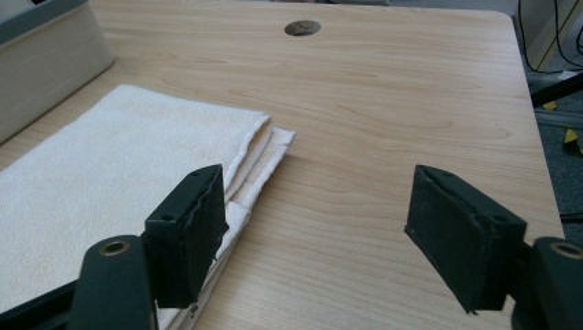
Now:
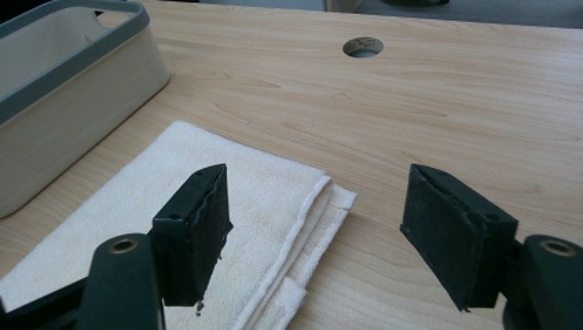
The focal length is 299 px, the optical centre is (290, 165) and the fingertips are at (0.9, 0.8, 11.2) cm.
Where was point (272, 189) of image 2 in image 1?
[216, 131]
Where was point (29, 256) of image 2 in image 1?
out of view
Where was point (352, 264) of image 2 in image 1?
[294, 195]
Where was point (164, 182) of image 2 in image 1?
[107, 134]
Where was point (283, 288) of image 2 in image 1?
[228, 211]
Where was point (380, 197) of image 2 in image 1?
[319, 141]
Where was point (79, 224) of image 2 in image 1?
[13, 174]
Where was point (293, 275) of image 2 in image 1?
[237, 201]
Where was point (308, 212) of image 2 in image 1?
[249, 145]
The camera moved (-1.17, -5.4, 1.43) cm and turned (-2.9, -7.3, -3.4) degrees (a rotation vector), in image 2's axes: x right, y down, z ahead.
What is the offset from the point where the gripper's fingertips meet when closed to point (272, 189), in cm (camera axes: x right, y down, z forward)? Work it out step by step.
In image 1: (216, 131)
Lens distortion: small
Without the rotation = (216, 131) rotated by (2.9, 7.3, 3.4) degrees = (258, 113)
Disparity in y = 113 - 189 = -76 px
Pixels from centre = 113 - 165 = -52 px
Depth = (focal length * move down - pixels from centre * move ahead) / disparity = (299 * (-5.4) - (-52) * 1.43) / (-76) = (-1614.6 - (-74.36)) / (-76) = -1540.24 / (-76) = 20.3 cm
Right of the camera = (x - centre x) * depth / focal length = (272 - 290) * 20.3 / 299 = -1.2 cm
Down from the camera = (y - centre y) * depth / focal length = (189 - 165) * 20.3 / 299 = 1.6 cm
From the fingertips = (right, down, depth) - fingertips = (-1.2, 1.6, 20.3) - (0.9, 0.8, 11.2) = (-2.1, 0.8, 9.1) cm
Would the fingertips close on that exact spot? no
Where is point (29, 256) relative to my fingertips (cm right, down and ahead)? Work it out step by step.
In image 1: out of view, so can't triangulate
Depth: about 19.1 cm
Right of the camera = (x - centre x) * depth / focal length = (29 - 290) * 19.1 / 299 = -16.7 cm
Down from the camera = (y - centre y) * depth / focal length = (256 - 165) * 19.1 / 299 = 5.8 cm
From the fingertips = (right, down, depth) - fingertips = (-16.7, 5.8, 19.1) - (0.9, 0.8, 11.2) = (-17.6, 5.0, 7.9) cm
Would the fingertips close on that exact spot? no
